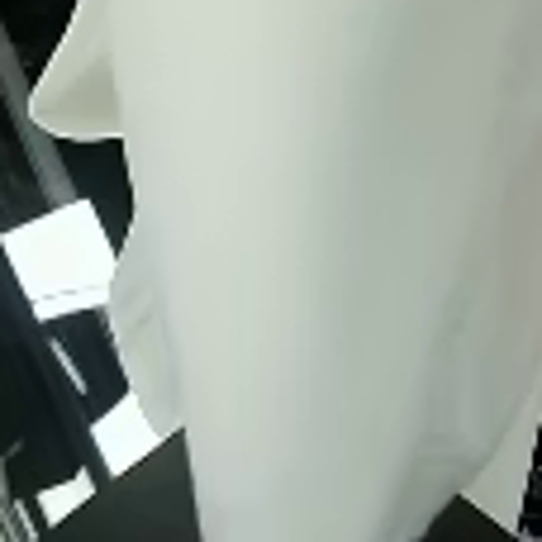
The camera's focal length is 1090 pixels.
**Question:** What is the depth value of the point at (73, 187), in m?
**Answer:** Roughly 0.440 m

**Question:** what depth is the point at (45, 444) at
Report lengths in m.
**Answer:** Roughly 0.463 m

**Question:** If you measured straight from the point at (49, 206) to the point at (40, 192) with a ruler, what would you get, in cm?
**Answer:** Roughly 0.7 cm

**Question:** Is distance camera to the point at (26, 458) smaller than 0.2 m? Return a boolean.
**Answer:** False

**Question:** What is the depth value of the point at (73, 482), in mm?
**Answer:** Roughly 468 mm

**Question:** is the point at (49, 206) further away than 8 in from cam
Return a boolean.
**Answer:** True

